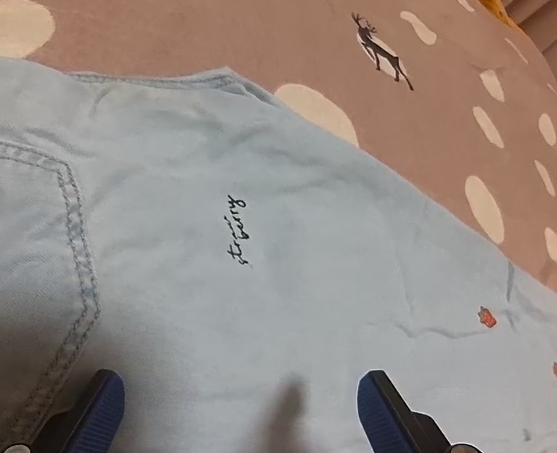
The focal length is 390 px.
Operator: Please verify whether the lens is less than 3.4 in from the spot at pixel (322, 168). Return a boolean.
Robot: False
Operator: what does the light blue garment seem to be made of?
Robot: denim
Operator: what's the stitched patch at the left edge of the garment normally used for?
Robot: holding small items, as a pocket
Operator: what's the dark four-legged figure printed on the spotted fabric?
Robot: a deer
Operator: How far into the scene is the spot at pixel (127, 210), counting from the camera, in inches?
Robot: The spot at pixel (127, 210) sits about 5.1 in away.
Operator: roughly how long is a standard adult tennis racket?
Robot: a standard adult tennis racket is about 27 inches, or roughly 69 cm, long.
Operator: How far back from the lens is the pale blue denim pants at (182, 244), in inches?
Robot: About 5.6 in.
